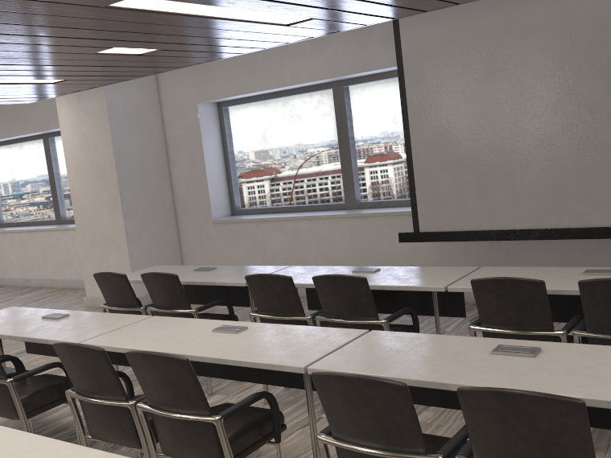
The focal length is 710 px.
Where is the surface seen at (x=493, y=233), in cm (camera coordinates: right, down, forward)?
(158, 4, 608)

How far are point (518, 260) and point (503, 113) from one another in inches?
58.8

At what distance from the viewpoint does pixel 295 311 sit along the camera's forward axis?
14.9 ft

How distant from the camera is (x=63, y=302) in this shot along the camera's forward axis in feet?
30.9

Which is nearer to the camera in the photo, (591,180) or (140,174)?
(591,180)

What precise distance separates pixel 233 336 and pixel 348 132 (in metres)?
4.55

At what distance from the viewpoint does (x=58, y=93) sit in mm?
6672

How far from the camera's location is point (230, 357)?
330cm

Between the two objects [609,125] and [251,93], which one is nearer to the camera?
[609,125]

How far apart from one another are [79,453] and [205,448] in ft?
2.57

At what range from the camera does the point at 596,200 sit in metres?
5.60

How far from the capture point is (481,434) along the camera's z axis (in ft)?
7.47

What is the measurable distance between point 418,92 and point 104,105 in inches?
150

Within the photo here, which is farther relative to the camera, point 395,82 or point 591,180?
point 395,82

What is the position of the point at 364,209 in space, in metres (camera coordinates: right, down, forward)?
(0.64, -0.21, 7.80)

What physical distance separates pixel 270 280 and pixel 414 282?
90 centimetres

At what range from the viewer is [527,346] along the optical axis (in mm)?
2965

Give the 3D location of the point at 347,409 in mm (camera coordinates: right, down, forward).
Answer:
(146, 631, 2508)

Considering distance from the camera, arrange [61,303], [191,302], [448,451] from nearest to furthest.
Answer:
1. [448,451]
2. [191,302]
3. [61,303]

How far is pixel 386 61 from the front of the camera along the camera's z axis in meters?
7.07

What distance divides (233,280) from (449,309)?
1.56 metres

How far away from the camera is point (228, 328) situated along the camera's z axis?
150 inches

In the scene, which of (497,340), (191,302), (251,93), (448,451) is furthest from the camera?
(251,93)
